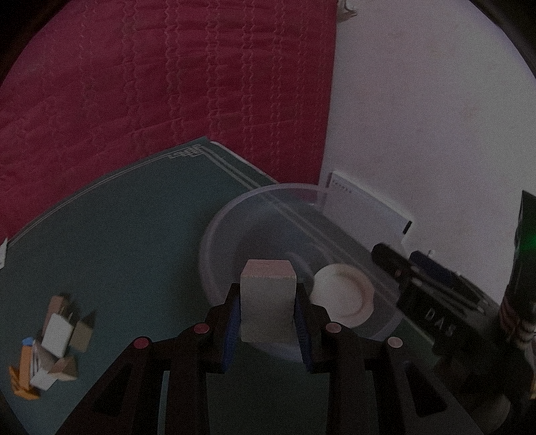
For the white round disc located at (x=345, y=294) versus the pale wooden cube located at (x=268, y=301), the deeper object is the white round disc.
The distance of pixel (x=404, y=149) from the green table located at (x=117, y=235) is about 804 mm.
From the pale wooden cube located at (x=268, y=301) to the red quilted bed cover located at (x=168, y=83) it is 496 mm.
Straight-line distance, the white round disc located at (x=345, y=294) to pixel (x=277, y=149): 577 mm.
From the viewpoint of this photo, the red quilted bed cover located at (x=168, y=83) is 332 mm away.
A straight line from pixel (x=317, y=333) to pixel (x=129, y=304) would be 198 mm long.
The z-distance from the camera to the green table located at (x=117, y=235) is 239 mm.
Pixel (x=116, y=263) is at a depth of 207 mm.
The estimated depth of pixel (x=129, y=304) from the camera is 173 mm.
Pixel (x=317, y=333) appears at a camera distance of 74 mm.
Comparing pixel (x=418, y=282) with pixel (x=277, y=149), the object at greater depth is pixel (x=277, y=149).
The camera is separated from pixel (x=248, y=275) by 107 mm.
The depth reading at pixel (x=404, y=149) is 551 mm.
